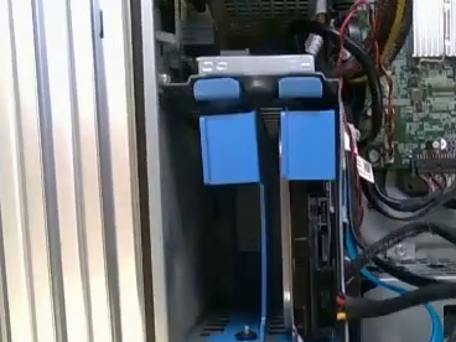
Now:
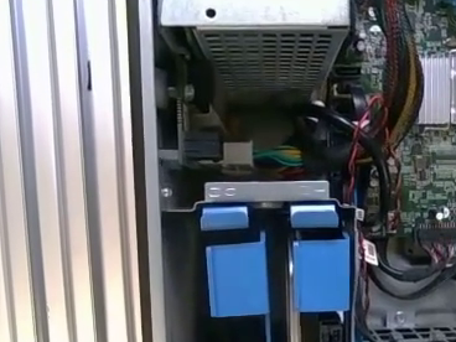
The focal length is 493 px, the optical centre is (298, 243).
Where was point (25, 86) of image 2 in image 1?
[42, 30]
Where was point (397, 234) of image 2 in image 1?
[394, 165]
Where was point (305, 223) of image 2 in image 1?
[291, 92]
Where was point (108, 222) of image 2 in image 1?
[118, 159]
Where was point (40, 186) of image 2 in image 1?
[55, 125]
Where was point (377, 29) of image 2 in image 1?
out of view
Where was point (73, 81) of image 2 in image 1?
[86, 25]
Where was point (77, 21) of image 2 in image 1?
out of view
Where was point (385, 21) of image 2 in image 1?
out of view
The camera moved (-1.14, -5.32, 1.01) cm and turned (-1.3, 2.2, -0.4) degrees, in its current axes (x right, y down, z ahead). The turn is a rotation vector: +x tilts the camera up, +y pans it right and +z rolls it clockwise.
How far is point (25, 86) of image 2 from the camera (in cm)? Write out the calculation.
Same point in image 1: (42, 30)
Lens distortion: small
Corrected for the turn = (42, 30) rotated by (1.3, -2.2, 0.4) degrees = (16, 10)
Shift in y = 10 - 86 = -76 px
Pixels from centre = 10 - 243 = -233 px
Depth = (focal length × move down - pixels from centre × move ahead) / shift = (493 × (-5.32) - (-233) × 1.01) / (-76) = (-2622.76 - (-235.33)) / (-76) = -2387.43 / (-76) = 31.4 cm
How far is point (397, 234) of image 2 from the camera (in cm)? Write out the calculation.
Same point in image 1: (394, 165)
Lens distortion: small
Corrected for the turn = (394, 165) rotated by (1.3, -2.2, 0.4) degrees = (375, 155)
Shift in y = 155 - 234 = -79 px
Pixels from centre = 155 - 243 = -88 px
Depth = (focal length × move down - pixels from centre × move ahead) / shift = (493 × (-5.32) - (-88) × 1.01) / (-79) = (-2622.76 - (-88.88)) / (-79) = -2533.88 / (-79) = 32.1 cm
